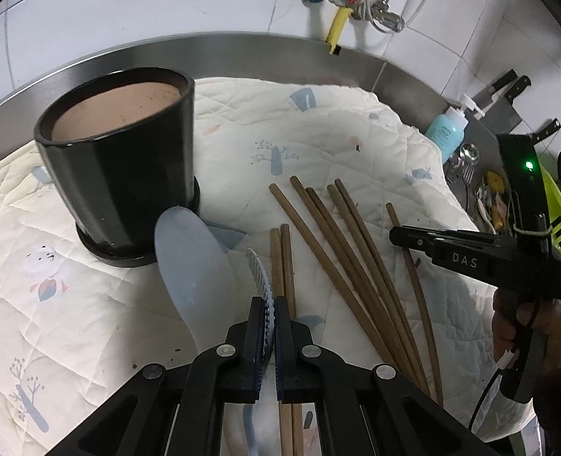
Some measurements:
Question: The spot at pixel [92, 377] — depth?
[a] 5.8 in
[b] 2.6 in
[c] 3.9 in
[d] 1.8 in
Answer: [c] 3.9 in

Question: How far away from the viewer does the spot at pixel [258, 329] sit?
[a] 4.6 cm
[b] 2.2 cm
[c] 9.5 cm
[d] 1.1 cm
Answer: [c] 9.5 cm

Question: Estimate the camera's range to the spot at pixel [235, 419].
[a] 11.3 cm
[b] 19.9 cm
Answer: [a] 11.3 cm

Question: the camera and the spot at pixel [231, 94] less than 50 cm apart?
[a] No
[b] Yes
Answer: [b] Yes

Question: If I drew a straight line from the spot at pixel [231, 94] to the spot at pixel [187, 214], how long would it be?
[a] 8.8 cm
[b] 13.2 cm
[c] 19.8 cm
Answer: [c] 19.8 cm

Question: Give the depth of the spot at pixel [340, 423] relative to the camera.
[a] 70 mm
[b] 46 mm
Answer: [b] 46 mm

